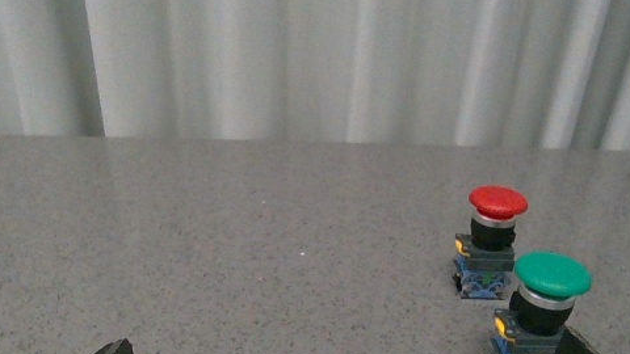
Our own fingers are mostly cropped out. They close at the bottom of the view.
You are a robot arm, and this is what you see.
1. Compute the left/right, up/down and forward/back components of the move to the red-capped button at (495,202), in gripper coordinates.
right 130 mm, down 85 mm, forward 238 mm
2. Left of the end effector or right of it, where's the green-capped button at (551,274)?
right
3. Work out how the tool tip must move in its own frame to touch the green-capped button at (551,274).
right 128 mm, down 83 mm, forward 147 mm
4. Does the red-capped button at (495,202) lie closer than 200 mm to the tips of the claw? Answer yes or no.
no
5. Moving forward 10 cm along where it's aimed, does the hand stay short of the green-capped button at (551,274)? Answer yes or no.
yes
